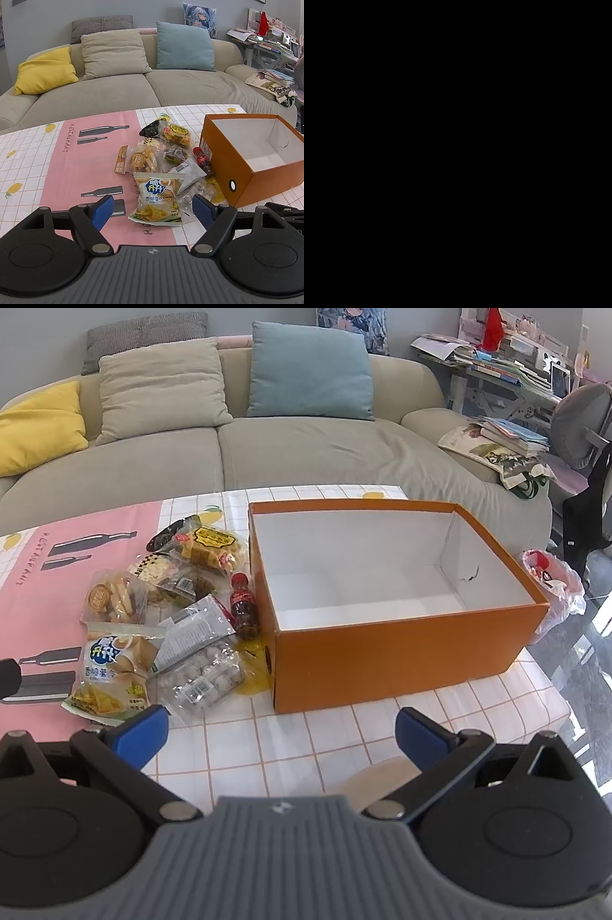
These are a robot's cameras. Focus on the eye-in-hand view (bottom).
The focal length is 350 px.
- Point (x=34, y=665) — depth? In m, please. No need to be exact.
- The distance between the lens and point (x=34, y=665) is 0.35m.
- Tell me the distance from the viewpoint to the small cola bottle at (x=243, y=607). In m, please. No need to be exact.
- The small cola bottle at (x=243, y=607) has a depth from the camera of 0.41m.
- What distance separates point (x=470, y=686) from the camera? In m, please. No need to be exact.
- The camera depth at point (x=470, y=686) is 0.38m.
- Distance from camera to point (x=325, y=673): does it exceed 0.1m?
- yes
